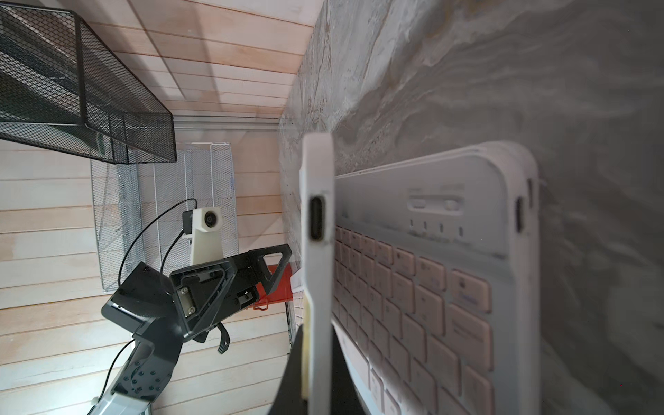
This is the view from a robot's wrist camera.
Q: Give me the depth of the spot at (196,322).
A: about 9 inches
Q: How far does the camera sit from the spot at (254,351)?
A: about 30 inches
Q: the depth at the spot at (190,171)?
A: about 23 inches
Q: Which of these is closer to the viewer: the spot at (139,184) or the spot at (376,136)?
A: the spot at (376,136)
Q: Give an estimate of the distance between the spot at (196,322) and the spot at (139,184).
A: about 22 inches
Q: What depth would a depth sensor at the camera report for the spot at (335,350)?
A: about 3 inches
